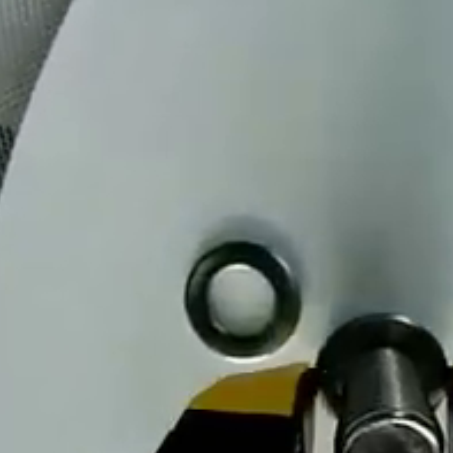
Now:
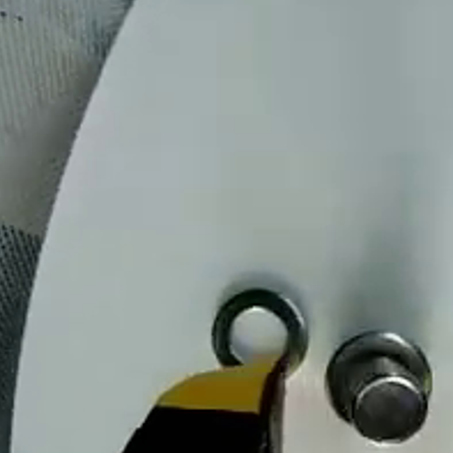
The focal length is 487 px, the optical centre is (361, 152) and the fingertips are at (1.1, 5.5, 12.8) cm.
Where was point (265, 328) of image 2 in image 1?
[250, 289]
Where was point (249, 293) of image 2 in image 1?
[234, 245]
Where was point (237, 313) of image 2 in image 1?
[219, 268]
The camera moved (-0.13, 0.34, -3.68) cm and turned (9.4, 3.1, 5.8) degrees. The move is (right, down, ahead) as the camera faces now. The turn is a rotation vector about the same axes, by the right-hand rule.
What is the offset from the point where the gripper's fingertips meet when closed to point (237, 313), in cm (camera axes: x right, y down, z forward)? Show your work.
In image 1: (219, 268)
Lens distortion: too large to triangulate
Depth: about 17.1 cm
Right of the camera: about -4.6 cm
Down from the camera: about 6.1 cm
Offset = (right, down, depth) - fingertips = (-4.6, 6.1, 17.1) - (1.1, 5.5, 12.8) = (-5.7, 0.6, 4.3) cm
Is that point where the fingertips would close? no
